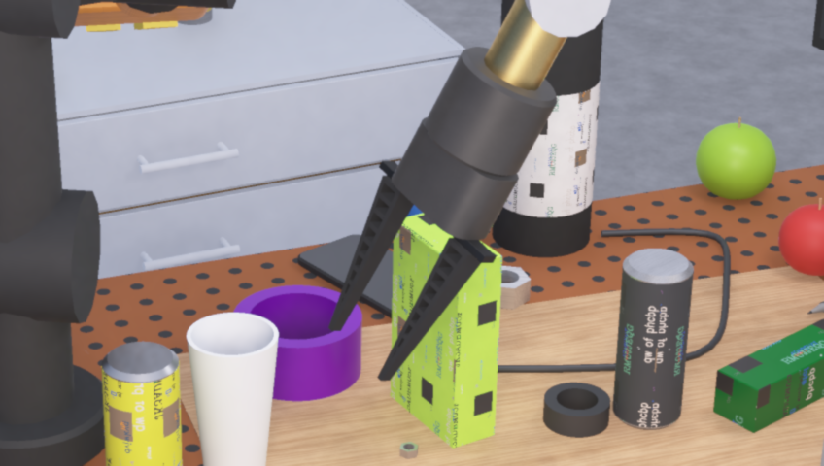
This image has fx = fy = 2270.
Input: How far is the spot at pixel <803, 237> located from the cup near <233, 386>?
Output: approx. 1.9 feet
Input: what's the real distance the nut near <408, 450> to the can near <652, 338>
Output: approx. 0.7 feet
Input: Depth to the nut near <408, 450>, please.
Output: approx. 5.6 feet
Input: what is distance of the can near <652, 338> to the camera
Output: approx. 5.6 feet
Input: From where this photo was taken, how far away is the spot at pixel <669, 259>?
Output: approx. 5.6 feet
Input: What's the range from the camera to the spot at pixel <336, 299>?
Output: approx. 6.0 feet
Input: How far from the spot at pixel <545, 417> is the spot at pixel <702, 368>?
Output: approx. 0.5 feet
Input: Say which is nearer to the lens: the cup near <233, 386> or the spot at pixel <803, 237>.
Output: the cup near <233, 386>
